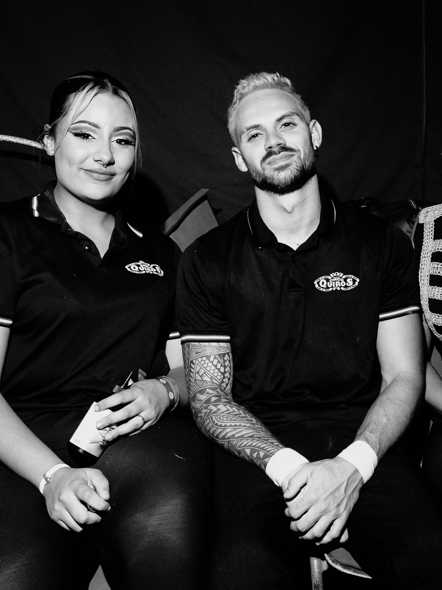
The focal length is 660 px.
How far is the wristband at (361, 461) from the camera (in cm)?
116.5
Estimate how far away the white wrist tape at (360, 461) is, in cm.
116.5
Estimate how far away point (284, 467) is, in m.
1.140
